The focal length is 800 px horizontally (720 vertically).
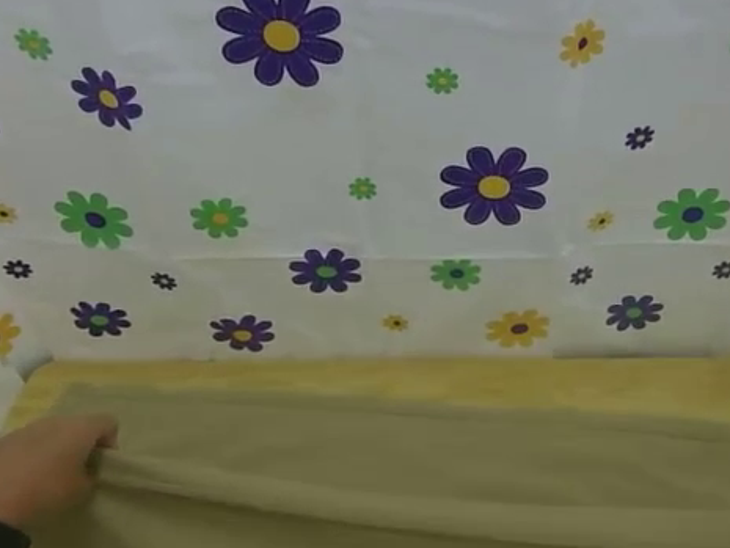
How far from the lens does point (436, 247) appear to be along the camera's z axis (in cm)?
79.0

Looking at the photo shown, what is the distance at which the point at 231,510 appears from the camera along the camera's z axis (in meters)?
0.65

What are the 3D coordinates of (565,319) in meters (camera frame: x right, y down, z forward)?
(0.220, 0.055, 0.861)

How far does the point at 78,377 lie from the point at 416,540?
0.50m

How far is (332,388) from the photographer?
2.915 feet

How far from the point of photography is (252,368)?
0.93m

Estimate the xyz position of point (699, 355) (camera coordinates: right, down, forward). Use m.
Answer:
(0.384, 0.105, 0.886)

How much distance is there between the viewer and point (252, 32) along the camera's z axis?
64.8 cm

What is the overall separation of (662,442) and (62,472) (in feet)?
1.80

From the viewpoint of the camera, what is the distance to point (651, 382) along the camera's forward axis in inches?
34.48

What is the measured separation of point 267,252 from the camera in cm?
81.1

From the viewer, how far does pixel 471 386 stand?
884 millimetres

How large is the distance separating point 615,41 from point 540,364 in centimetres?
42.4

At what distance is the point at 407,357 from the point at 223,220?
28.3cm

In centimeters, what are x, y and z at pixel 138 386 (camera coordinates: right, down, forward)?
(-24.1, 13.5, 90.2)

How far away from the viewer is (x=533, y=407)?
2.785 ft

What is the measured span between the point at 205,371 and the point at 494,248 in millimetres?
368
